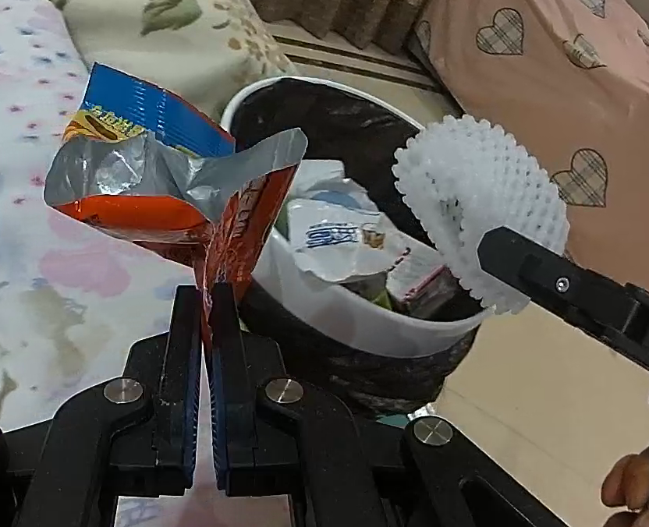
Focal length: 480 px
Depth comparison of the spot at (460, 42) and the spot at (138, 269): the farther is the spot at (460, 42).
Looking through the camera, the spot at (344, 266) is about 8.0 inches away.
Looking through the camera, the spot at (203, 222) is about 4.0 inches away.
